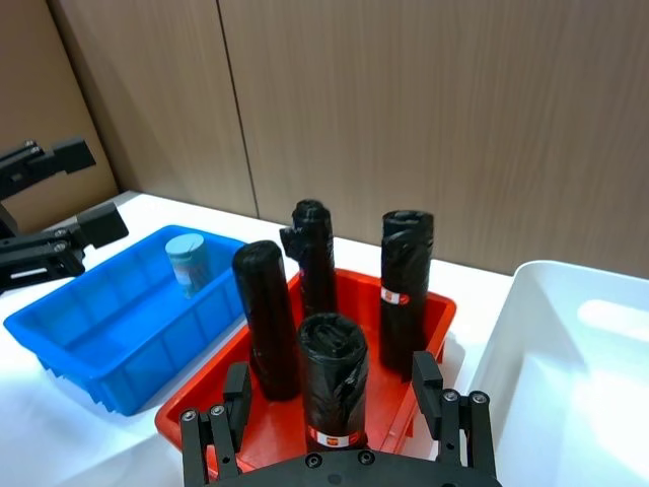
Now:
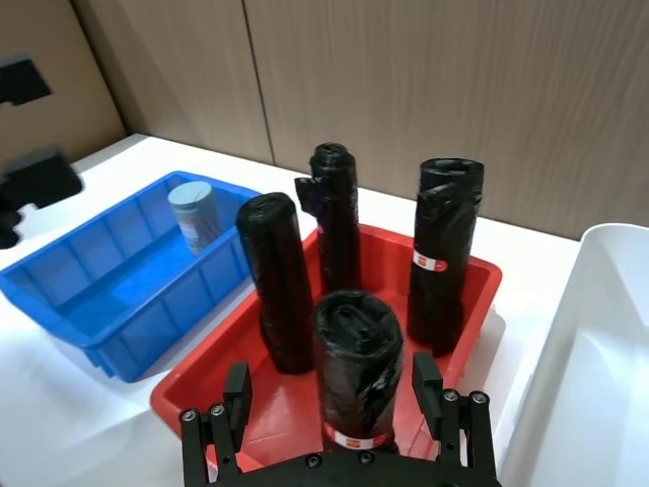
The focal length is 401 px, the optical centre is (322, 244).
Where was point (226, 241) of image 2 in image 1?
[220, 284]
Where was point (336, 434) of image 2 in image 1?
[318, 435]
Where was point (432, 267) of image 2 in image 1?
[397, 300]
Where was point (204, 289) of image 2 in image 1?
[198, 328]
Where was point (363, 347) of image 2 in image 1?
[337, 353]
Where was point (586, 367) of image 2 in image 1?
[532, 385]
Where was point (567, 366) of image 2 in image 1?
[516, 385]
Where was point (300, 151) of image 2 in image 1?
[281, 206]
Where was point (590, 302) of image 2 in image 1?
[531, 329]
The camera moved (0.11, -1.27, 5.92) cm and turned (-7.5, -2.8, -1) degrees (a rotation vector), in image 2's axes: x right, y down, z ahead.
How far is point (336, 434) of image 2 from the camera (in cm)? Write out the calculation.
Same point in image 1: (318, 435)
Lens distortion: small
Corrected for the turn = (318, 435) rotated by (7.5, 2.8, 1) degrees = (335, 374)
Parallax in y = 374 − 434 = -60 px
Pixels from centre = 374 − 244 = 130 px
Depth = (focal length × move down − pixels from centre × move ahead) ÷ parallax = (401 × (-1.27) − 130 × 5.92) ÷ (-60) = (-509.27 − 769.6) ÷ (-60) = -1278.87 ÷ (-60) = 21.3 cm
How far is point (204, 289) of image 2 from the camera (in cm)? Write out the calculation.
Same point in image 1: (198, 328)
Lens distortion: small
Corrected for the turn = (198, 328) rotated by (7.5, 2.8, 1) degrees = (220, 272)
Parallax in y = 272 − 289 = -17 px
Pixels from centre = 272 − 244 = 28 px
Depth = (focal length × move down − pixels from centre × move ahead) ÷ parallax = (401 × (-1.27) − 28 × 5.92) ÷ (-17) = (-509.27 − 165.76) ÷ (-17) = -675.03 ÷ (-17) = 39.7 cm
